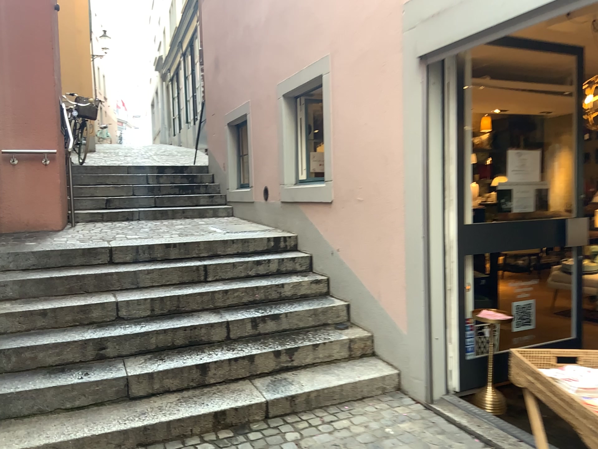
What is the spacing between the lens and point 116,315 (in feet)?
11.9

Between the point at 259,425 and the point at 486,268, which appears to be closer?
the point at 259,425

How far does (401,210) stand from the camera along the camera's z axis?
329 cm

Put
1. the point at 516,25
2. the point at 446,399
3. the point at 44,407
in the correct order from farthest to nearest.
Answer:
1. the point at 446,399
2. the point at 44,407
3. the point at 516,25

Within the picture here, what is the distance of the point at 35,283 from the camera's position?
3.77 meters

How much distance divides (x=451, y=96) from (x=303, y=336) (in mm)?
1925

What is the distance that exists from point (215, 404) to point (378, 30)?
107 inches

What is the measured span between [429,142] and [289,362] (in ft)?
5.74

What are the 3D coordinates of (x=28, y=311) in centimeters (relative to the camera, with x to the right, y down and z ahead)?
(-191, 62, 356)

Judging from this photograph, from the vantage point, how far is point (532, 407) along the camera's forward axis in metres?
1.86

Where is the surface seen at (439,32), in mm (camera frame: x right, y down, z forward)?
(824, -1089, 2818)

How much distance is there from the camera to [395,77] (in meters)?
3.36

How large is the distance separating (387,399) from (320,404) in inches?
18.0

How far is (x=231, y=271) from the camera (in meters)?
4.45

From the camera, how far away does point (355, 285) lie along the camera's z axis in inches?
156

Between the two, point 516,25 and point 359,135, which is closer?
point 516,25

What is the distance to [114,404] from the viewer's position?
116 inches

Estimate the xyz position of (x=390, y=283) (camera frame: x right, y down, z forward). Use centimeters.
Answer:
(67, 41, 346)

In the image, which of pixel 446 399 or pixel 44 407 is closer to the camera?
pixel 44 407

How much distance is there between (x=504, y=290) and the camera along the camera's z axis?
341 centimetres

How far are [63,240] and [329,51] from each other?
2.78 meters

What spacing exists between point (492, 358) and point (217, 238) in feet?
8.59

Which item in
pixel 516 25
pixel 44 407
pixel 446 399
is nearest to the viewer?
pixel 516 25
